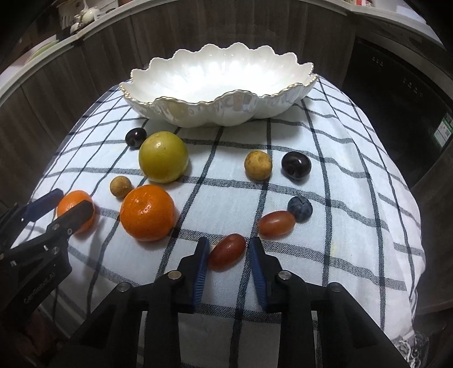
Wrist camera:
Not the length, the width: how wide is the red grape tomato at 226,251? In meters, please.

0.019 meters

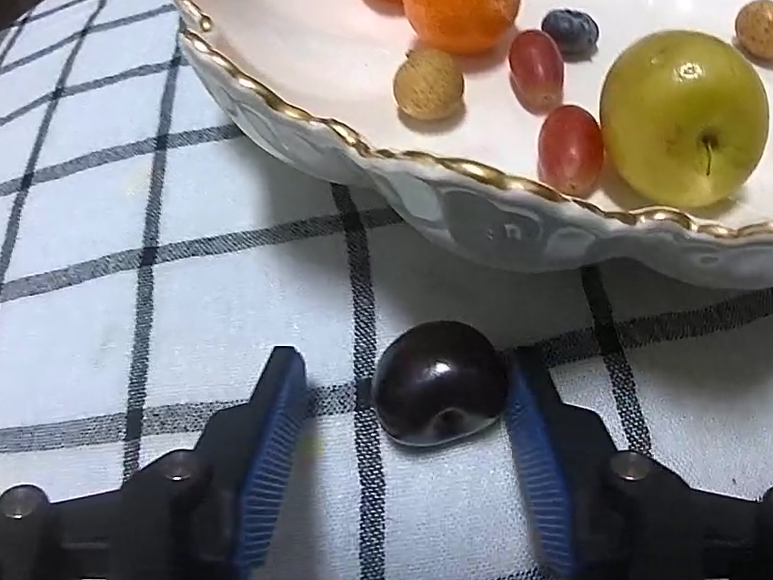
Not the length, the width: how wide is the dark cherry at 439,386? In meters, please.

0.029 meters

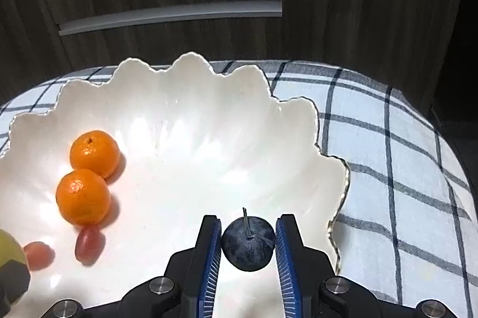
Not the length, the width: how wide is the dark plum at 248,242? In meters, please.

0.020 meters

